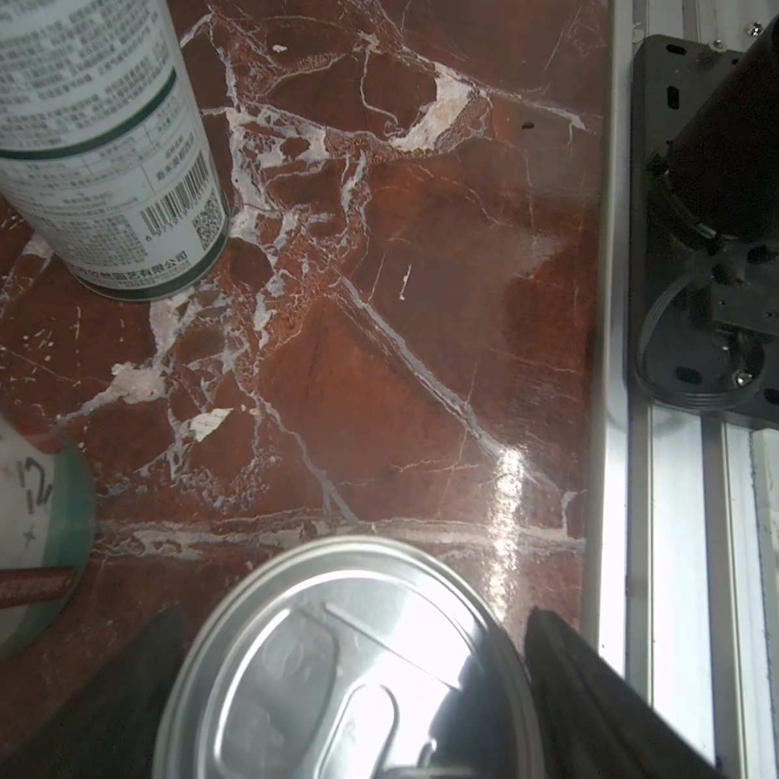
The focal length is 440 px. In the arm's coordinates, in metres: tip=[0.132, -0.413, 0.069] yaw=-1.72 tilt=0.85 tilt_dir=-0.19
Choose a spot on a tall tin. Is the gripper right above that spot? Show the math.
Tall tin: pixel (52, 85)
Spot straight below the gripper: (352, 634)
Offset right in the image ≈ -0.073 m
Offset up in the image ≈ 0.114 m
Image right, in the arm's axes = (cos(yaw), sin(yaw)) = (cos(-1.72), sin(-1.72)) = (-0.149, -0.989)
Image up, in the arm's axes = (-sin(yaw), cos(yaw)) = (0.989, -0.149)
Move = offset right × image right + offset up × image up = -0.073 × (-0.149, -0.989) + 0.114 × (0.989, -0.149) = (0.124, 0.055) m
Goal = tip + move = (0.132, -0.413) + (0.124, 0.055) = (0.256, -0.358) m
Length of the move = √(0.124² + 0.055²) = 0.136 m
Lined up (within 0.02 m)? 0.136 ≥ 0.02, so no
